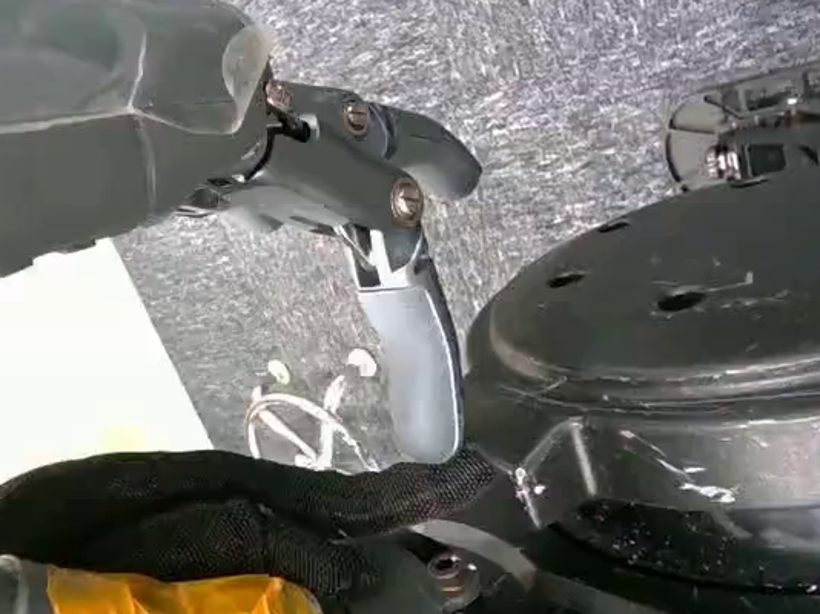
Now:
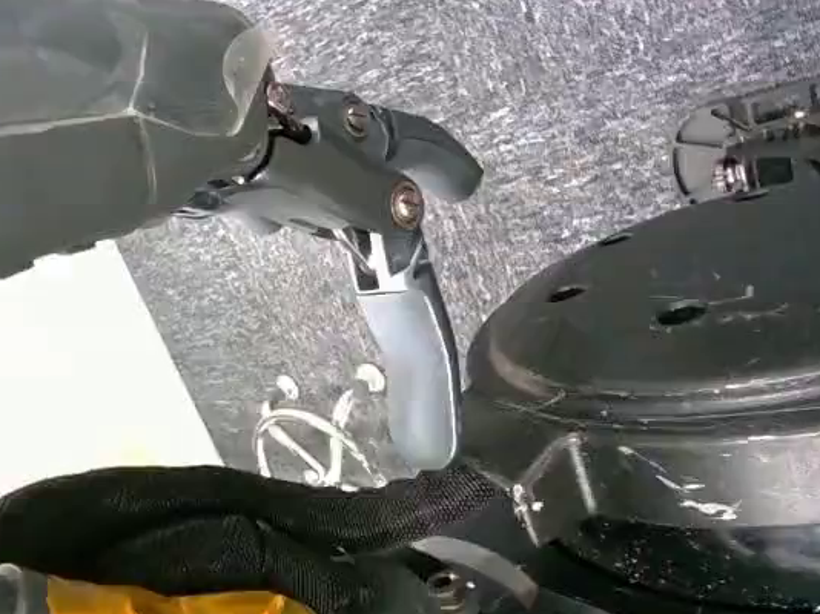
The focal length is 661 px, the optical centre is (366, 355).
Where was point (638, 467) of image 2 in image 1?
[639, 451]
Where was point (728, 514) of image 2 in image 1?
[727, 497]
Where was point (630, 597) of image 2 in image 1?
[628, 578]
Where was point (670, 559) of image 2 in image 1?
[668, 541]
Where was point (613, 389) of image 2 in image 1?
[614, 374]
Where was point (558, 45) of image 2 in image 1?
[552, 29]
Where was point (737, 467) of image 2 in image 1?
[737, 451]
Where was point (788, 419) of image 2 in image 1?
[787, 404]
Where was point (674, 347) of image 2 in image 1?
[675, 333]
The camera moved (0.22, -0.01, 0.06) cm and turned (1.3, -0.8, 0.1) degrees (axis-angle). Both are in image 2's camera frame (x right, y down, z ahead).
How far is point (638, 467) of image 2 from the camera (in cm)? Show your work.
Same point in image 1: (639, 451)
Lens distortion: small
Corrected for the turn = (639, 451) rotated by (-1.3, 0.8, -0.1) degrees = (651, 466)
Disparity in x = 651 - 638 = 13 px
Pixels from centre = 651 - 366 = 285 px
Depth = (focal length * move right - pixels from centre * move ahead) / disparity = (661 * 0.22 - 285 * 0.06) / 13 = (145.42 - 17.1) / 13 = 128.32 / 13 = 9.9 cm
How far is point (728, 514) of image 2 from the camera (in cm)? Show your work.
Same point in image 1: (727, 497)
Lens distortion: small
Corrected for the turn = (727, 497) rotated by (-1.3, 0.8, -0.1) degrees = (741, 513)
Disparity in x = 741 - 728 = 13 px
Pixels from centre = 741 - 366 = 375 px
Depth = (focal length * move right - pixels from centre * move ahead) / disparity = (661 * 0.22 - 375 * 0.06) / 13 = (145.42 - 22.5) / 13 = 122.92 / 13 = 9.5 cm
